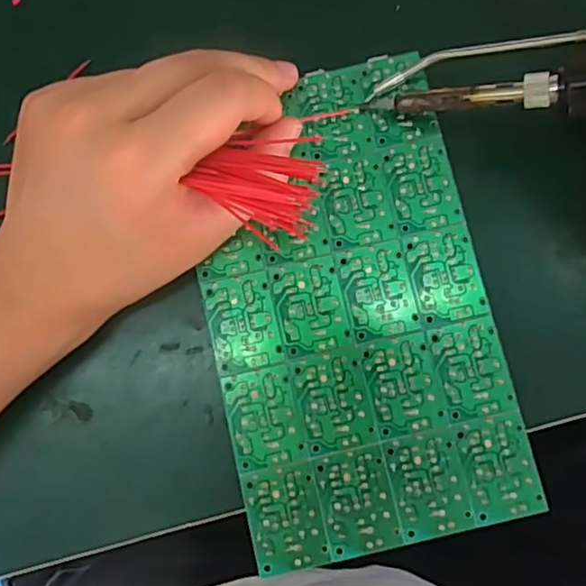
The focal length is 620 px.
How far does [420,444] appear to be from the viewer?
0.751 feet

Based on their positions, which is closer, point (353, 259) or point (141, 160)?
point (141, 160)

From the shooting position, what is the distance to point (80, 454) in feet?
0.79

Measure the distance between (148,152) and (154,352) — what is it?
9.4 centimetres

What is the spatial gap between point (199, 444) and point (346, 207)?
0.11 meters

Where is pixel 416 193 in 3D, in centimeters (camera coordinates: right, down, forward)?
(4.7, -3.8, 23.6)

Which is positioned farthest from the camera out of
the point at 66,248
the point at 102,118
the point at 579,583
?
the point at 579,583

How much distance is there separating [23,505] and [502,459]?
0.577 ft

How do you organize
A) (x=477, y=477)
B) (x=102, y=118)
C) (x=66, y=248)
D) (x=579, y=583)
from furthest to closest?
(x=579, y=583), (x=477, y=477), (x=66, y=248), (x=102, y=118)

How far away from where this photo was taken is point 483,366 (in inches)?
9.12

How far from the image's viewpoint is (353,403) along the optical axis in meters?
0.23

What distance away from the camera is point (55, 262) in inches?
7.87

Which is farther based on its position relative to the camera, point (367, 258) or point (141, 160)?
point (367, 258)

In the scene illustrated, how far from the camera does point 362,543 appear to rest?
225 millimetres

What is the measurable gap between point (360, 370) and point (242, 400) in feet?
0.14

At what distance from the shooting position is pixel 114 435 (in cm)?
24.2

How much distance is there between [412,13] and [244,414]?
0.18m

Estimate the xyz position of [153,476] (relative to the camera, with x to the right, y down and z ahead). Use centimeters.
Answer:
(-5.3, 6.9, 24.1)

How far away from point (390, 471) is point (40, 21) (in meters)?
0.23

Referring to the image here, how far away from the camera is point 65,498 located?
0.24 m

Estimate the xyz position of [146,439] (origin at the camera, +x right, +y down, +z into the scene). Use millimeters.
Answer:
(-56, 55, 242)

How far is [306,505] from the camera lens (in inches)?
8.92
